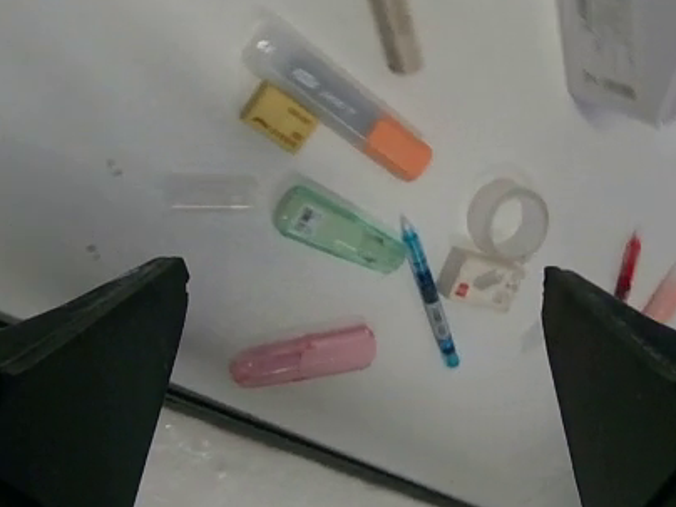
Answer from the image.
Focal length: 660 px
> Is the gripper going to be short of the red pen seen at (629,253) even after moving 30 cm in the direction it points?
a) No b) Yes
a
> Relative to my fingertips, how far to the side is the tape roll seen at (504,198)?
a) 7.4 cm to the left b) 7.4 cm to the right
b
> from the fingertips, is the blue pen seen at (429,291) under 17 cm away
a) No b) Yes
a
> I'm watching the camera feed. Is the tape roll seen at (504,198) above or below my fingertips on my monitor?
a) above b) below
a
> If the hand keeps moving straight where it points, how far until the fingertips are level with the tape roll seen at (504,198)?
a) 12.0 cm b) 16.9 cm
b
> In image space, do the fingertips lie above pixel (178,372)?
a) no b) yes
b
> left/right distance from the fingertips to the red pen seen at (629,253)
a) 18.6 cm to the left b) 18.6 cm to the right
b
